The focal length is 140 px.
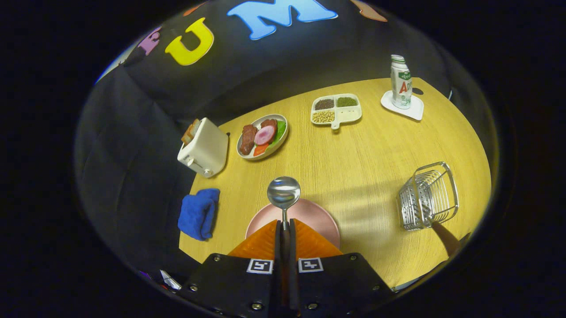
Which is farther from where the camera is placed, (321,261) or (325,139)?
(325,139)

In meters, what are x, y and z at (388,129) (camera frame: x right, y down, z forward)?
(0.258, -0.103, 0.291)

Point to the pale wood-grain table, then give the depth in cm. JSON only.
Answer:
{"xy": [367, 168], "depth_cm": 27.1}

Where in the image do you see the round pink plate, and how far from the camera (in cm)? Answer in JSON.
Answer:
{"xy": [320, 216], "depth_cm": 24.3}

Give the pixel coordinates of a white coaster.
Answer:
[415,110]

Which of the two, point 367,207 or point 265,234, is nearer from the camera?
point 265,234

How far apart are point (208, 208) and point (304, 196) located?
0.264 m

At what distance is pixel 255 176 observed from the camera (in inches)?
15.54

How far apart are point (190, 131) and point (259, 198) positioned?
374mm

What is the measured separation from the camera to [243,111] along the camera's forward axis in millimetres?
722

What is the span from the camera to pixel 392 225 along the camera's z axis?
0.602ft

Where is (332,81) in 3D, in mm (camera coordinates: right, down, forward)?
(196, -410, 507)

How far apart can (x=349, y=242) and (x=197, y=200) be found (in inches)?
15.40

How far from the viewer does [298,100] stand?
563 millimetres

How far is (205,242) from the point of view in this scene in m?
0.320

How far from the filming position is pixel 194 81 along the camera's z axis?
1.717ft

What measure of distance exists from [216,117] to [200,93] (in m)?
0.210

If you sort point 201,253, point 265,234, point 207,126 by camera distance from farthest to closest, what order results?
point 207,126 → point 201,253 → point 265,234

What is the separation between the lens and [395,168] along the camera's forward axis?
9.33 inches

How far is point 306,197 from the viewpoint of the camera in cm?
29.6
